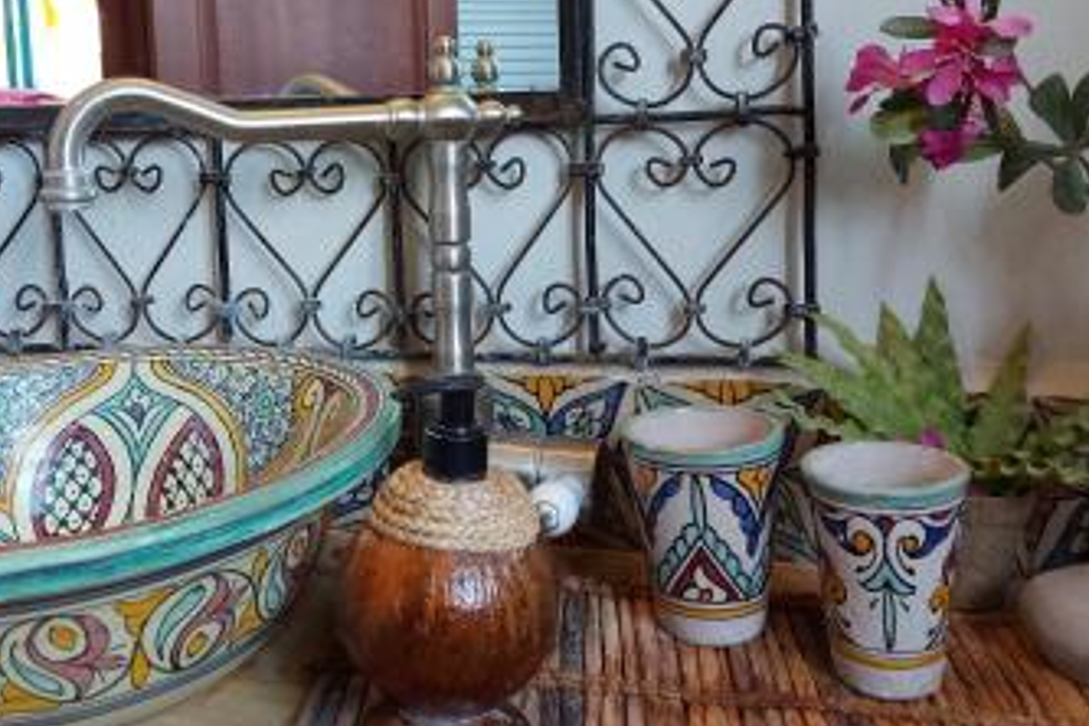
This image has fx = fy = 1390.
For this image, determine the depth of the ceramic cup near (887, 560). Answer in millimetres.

599 millimeters.

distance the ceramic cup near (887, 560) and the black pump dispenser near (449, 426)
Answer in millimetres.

199 millimeters.

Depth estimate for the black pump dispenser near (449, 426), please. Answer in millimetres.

585 millimeters.

